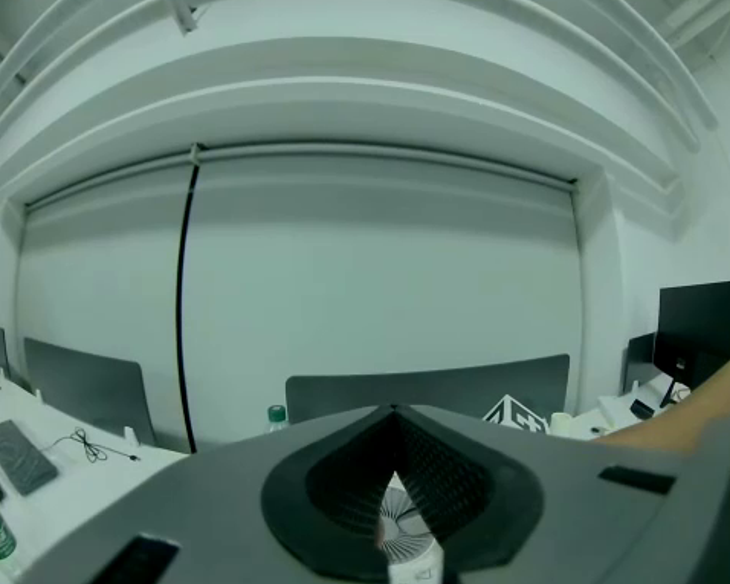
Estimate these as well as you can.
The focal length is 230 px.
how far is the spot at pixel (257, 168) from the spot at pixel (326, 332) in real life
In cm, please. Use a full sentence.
Taking depth into account, the spot at pixel (326, 332) and the spot at pixel (257, 168) are 67.3 cm apart.
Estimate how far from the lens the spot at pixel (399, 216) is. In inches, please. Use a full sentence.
Looking through the camera, the spot at pixel (399, 216) is about 31.9 in away.
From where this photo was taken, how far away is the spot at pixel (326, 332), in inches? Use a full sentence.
From the viewpoint of this photo, the spot at pixel (326, 332) is 30.4 in away.
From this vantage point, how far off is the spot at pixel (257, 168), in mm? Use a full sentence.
The estimated depth of the spot at pixel (257, 168) from the camera is 797 mm.
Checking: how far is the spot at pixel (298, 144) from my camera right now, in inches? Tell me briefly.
The spot at pixel (298, 144) sits 30.5 in from the camera.
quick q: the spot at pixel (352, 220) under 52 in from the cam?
yes
